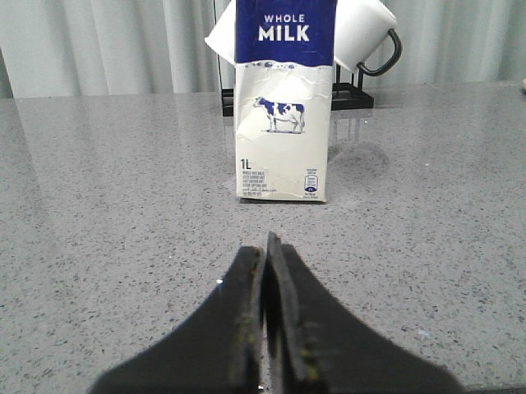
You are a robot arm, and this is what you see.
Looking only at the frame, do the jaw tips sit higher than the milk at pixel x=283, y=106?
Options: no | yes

no

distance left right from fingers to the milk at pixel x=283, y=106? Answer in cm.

Right 1.8 centimetres

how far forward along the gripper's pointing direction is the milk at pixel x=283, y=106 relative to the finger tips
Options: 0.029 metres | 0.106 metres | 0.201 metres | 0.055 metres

0.201 metres

